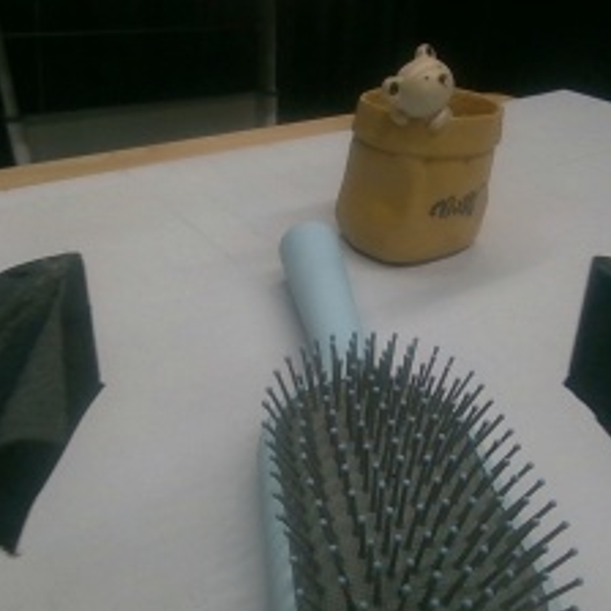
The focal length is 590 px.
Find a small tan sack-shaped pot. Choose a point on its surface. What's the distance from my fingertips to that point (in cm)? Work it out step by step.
Where the fingertips would meet: pixel (332, 300), depth ≈ 10.8 cm
Small tan sack-shaped pot: pixel (418, 173), depth ≈ 29.1 cm
Ahead = object depth − fingertip depth = 29.1 − 10.8 = 18.3 cm
Right of the fingertips ≈ 5.0 cm
Down from the fingertips ≈ -7.0 cm
Straight-line distance = √(ahead² + right² + down²) = √(18.3² + 5.0² + (-7.0)²) = 20.2 cm
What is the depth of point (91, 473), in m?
0.194
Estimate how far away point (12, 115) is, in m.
1.491
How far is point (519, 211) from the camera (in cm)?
39.3
